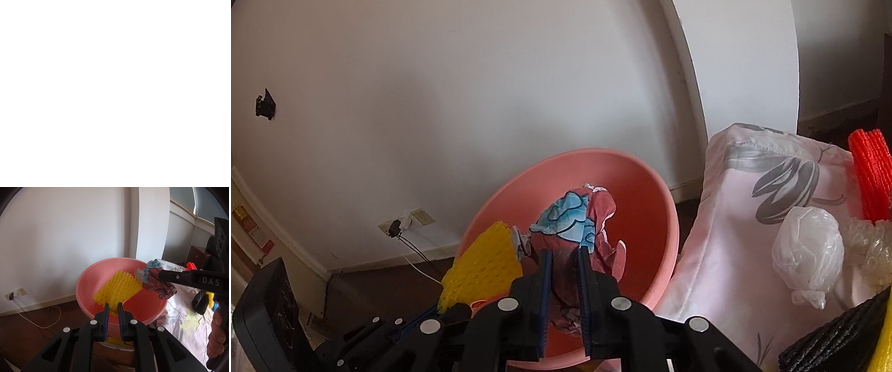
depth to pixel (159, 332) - 62 mm
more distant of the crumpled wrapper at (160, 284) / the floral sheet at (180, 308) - The floral sheet
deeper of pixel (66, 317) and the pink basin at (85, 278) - Pixel (66, 317)
